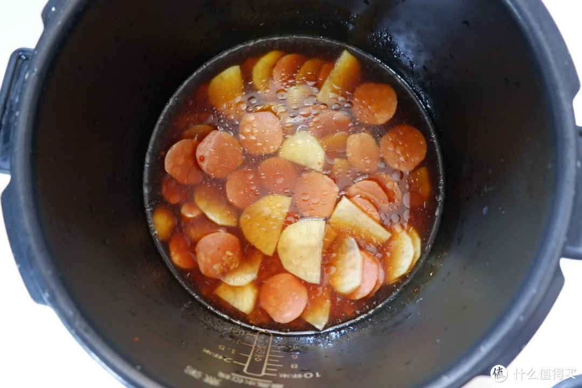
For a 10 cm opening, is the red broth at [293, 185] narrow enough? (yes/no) no
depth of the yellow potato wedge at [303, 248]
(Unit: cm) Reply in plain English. The distance from the camera to the yellow potato wedge at [303, 248] is 40 cm.
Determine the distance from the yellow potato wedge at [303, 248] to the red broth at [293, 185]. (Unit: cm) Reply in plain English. In the real scene, the yellow potato wedge at [303, 248] and the red broth at [293, 185] are separated by 5 cm, point to point.
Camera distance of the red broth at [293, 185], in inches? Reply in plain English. The red broth at [293, 185] appears at a camera distance of 16 in.
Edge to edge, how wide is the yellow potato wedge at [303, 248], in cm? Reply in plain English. The physical width of the yellow potato wedge at [303, 248] comes out to 3 cm.
